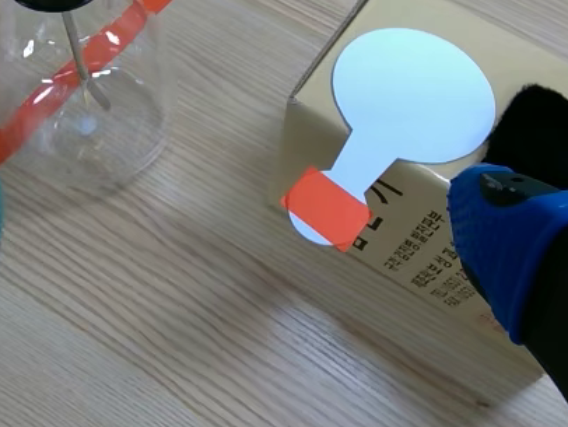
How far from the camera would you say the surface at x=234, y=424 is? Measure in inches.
Roughly 10.6 in from the viewpoint.
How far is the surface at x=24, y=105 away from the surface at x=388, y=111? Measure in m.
0.166 m or so.
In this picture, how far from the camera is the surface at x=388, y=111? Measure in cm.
Its depth is about 22.4 cm.
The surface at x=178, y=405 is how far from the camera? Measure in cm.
The surface at x=178, y=405 sits about 27.0 cm away.
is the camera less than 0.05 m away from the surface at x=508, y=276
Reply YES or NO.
NO
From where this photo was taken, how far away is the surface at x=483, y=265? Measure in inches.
It's about 4.1 in away.
